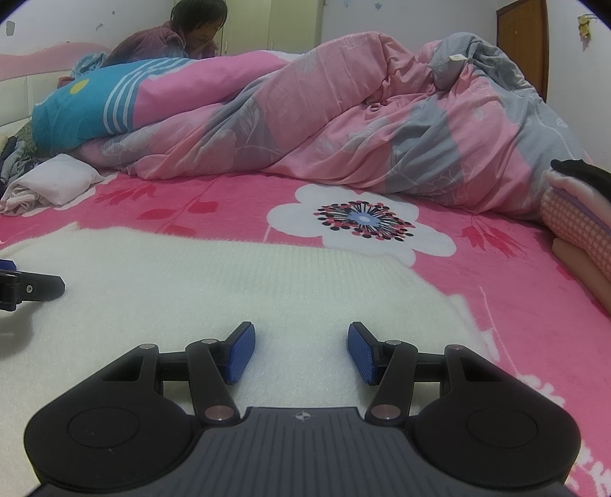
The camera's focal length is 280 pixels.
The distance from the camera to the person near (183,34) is 76.4cm.
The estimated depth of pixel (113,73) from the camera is 46.5cm.
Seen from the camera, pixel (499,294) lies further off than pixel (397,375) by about 16.2cm.
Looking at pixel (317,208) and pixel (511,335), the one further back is pixel (317,208).
